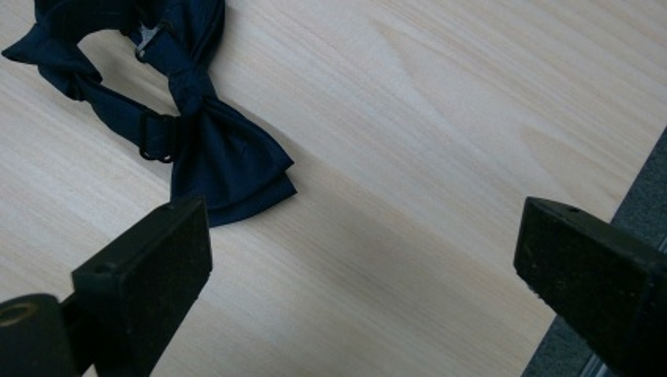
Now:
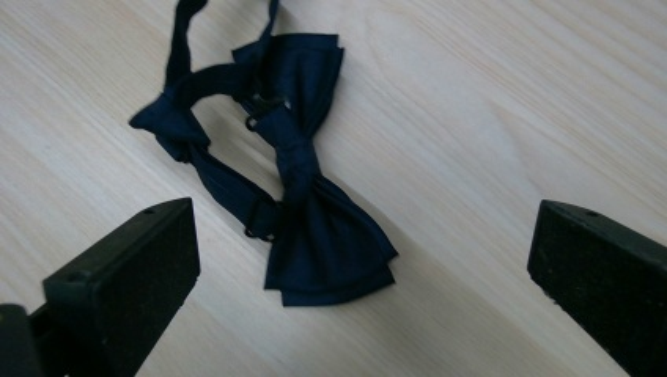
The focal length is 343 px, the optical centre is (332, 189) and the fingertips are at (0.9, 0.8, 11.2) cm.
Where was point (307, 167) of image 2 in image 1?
[197, 89]
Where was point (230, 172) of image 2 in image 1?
[118, 96]
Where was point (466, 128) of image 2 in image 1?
[353, 46]
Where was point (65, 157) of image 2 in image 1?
out of view
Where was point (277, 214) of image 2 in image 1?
[167, 129]
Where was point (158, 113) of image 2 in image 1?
[33, 42]
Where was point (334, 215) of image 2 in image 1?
[231, 135]
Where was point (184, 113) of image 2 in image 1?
[64, 43]
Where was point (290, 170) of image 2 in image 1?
[180, 93]
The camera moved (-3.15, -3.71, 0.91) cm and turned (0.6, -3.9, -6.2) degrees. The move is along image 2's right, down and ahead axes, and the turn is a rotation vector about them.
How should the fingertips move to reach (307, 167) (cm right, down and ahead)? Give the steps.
Same point in image 1: (197, 89)
Lens distortion: small
Corrected for the turn = (197, 89) rotated by (-0.6, 3.9, 6.2) degrees = (235, 83)
Disparity in y = 83 - 167 = -84 px
Pixels from centre = 83 - 189 = -106 px
Depth = (focal length * move down - pixels from centre * move ahead) / disparity = (343 * (-3.71) - (-106) * 0.91) / (-84) = (-1272.53 - (-96.46)) / (-84) = -1176.07 / (-84) = 14.0 cm
Right of the camera = (x - centre x) * depth / focal length = (307 - 332) * 14.0 / 343 = -1.0 cm
Down from the camera = (y - centre y) * depth / focal length = (167 - 189) * 14.0 / 343 = -0.9 cm
Offset = (right, down, depth) - fingertips = (-1.0, -0.9, 14.0) - (0.9, 0.8, 11.2) = (-1.9, -1.7, 2.8) cm
Between the fingers? no
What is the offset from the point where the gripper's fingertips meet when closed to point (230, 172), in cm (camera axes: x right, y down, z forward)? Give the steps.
Same point in image 1: (118, 96)
Lens distortion: small
Corrected for the turn = (118, 96) rotated by (-0.6, 3.9, 6.2) degrees = (160, 83)
Disparity in y = 83 - 172 = -89 px
Pixels from centre = 83 - 189 = -106 px
Depth = (focal length * move down - pixels from centre * move ahead) / disparity = (343 * (-3.71) - (-106) * 0.91) / (-89) = (-1272.53 - (-96.46)) / (-89) = -1176.07 / (-89) = 13.2 cm
Right of the camera = (x - centre x) * depth / focal length = (230 - 332) * 13.2 / 343 = -3.9 cm
Down from the camera = (y - centre y) * depth / focal length = (172 - 189) * 13.2 / 343 = -0.7 cm
Offset = (right, down, depth) - fingertips = (-3.9, -0.7, 13.2) - (0.9, 0.8, 11.2) = (-4.8, -1.5, 2.0) cm
Between the fingers? no
